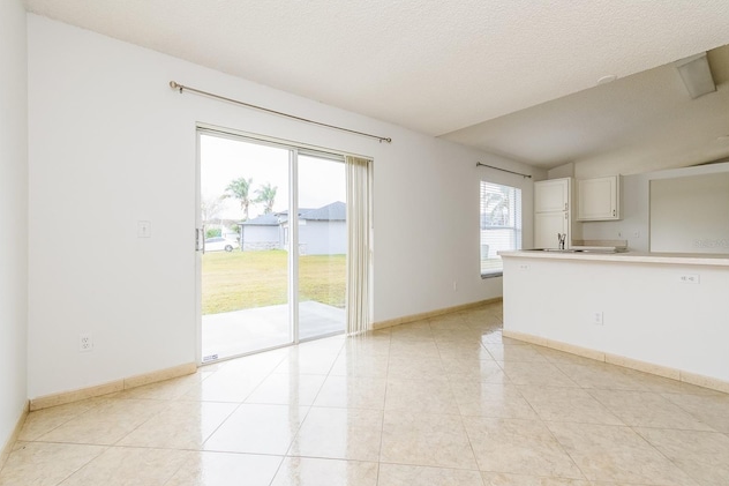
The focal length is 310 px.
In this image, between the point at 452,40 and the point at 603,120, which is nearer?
the point at 452,40

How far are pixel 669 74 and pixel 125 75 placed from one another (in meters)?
4.99

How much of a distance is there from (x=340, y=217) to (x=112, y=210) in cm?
214

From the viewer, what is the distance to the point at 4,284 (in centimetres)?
162

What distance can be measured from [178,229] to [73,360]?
44.2 inches

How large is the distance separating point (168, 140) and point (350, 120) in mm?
1914

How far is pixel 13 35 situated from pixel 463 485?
3.33 metres

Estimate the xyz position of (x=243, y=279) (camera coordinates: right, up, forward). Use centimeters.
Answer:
(-119, -36, 310)

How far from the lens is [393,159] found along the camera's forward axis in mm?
4126

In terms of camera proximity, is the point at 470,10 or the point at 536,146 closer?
the point at 470,10

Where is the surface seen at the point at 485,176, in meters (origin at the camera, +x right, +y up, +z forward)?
(2.10, 1.16, 5.46)

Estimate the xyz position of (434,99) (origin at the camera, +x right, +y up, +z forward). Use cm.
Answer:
(74, 152, 335)

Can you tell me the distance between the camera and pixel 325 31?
223 centimetres

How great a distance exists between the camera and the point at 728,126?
15.5 ft

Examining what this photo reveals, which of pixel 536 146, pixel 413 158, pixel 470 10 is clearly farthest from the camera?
pixel 536 146

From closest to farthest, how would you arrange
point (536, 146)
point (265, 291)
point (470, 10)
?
point (470, 10), point (265, 291), point (536, 146)

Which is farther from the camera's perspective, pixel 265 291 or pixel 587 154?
pixel 587 154

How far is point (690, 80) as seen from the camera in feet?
10.7

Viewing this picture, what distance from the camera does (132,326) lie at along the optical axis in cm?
239

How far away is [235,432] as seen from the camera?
1.83m

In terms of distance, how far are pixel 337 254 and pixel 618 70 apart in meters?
3.18

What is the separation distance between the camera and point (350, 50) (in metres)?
2.45

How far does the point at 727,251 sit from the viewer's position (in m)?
6.03
